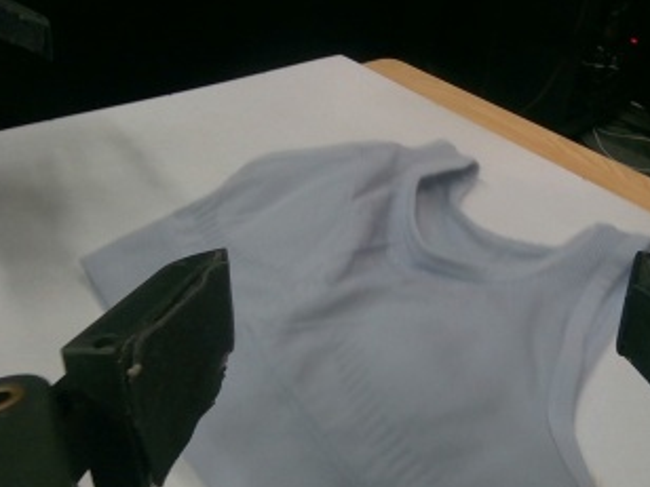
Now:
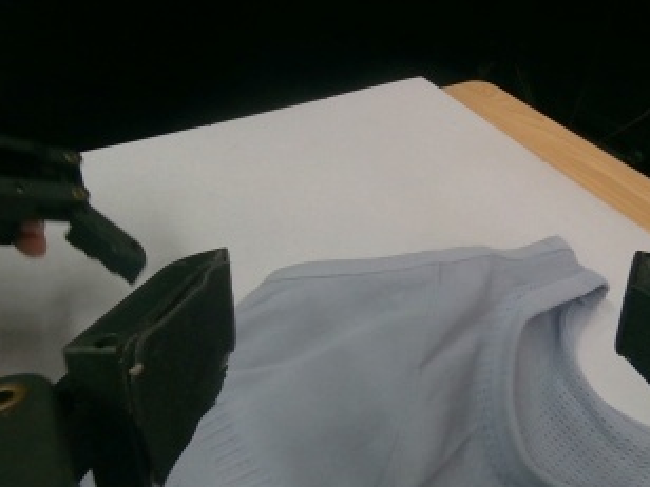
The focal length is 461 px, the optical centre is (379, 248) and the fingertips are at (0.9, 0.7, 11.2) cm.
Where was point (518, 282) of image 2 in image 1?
[413, 161]
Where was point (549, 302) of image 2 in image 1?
[434, 169]
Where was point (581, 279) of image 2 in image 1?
[459, 160]
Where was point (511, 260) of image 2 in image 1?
[410, 150]
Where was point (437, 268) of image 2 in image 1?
[359, 149]
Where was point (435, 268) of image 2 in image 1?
[357, 149]
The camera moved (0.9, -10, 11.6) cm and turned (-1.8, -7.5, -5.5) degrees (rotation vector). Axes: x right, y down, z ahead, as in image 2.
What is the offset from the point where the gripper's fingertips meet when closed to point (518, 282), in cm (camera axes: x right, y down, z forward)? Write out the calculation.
Same point in image 1: (413, 161)
Lens distortion: small
Without the rotation = (413, 161) rotated by (1.8, 7.5, 5.5) degrees = (484, 151)
Shift in y = 151 - 282 = -131 px
Pixels from centre = 151 - 248 = -97 px
Depth = (focal length * move down - pixels from centre * move ahead) / shift = (461 * (-10) - (-97) * 11.6) / (-131) = (-4610 - (-1125.2)) / (-131) = -3484.8 / (-131) = 26.6 cm
Right of the camera = (x - centre x) * depth / focal length = (518 - 379) * 26.6 / 461 = 8.0 cm
Down from the camera = (y - centre y) * depth / focal length = (282 - 248) * 26.6 / 461 = 2.0 cm
From the fingertips = (right, down, depth) - fingertips = (8.0, 2.0, 26.6) - (0.9, 0.7, 11.2) = (7.1, 1.3, 15.4) cm
Would the fingertips close on that exact spot? no
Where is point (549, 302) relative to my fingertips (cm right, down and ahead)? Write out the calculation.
Same point in image 1: (434, 169)
Lens distortion: small
Without the rotation = (434, 169) rotated by (1.8, 7.5, 5.5) degrees = (505, 161)
Shift in y = 161 - 302 = -141 px
Pixels from centre = 161 - 248 = -87 px
Depth = (focal length * move down - pixels from centre * move ahead) / shift = (461 * (-10) - (-87) * 11.6) / (-141) = (-4610 - (-1009.2)) / (-141) = -3600.8 / (-141) = 25.5 cm
Right of the camera = (x - centre x) * depth / focal length = (549 - 379) * 25.5 / 461 = 9.4 cm
Down from the camera = (y - centre y) * depth / focal length = (302 - 248) * 25.5 / 461 = 3.0 cm
From the fingertips = (right, down, depth) - fingertips = (9.4, 3.0, 25.5) - (0.9, 0.7, 11.2) = (8.5, 2.3, 14.3) cm
Would the fingertips close on that exact spot? no
